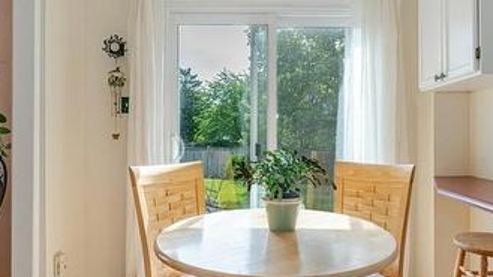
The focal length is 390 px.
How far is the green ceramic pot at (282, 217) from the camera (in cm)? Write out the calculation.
Endpoints: (264, 206), (300, 206)
Actual span ≈ 14.4 cm
Span in pixels = 300 − 264 = 36 px
Distance from the camera = focal length × actual span ÷ span in pixels = 390 × 14.4 ÷ 36 = 156.0 cm
